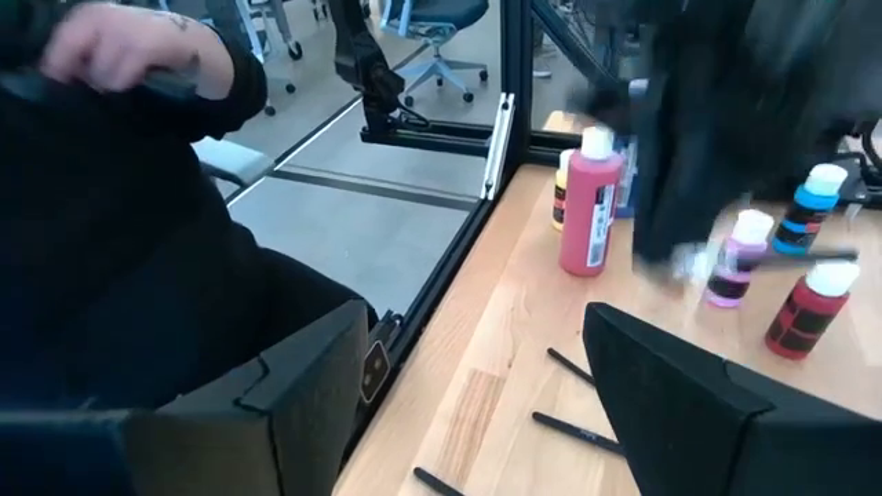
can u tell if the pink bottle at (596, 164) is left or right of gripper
right
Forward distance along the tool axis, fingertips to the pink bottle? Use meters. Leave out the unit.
0.316
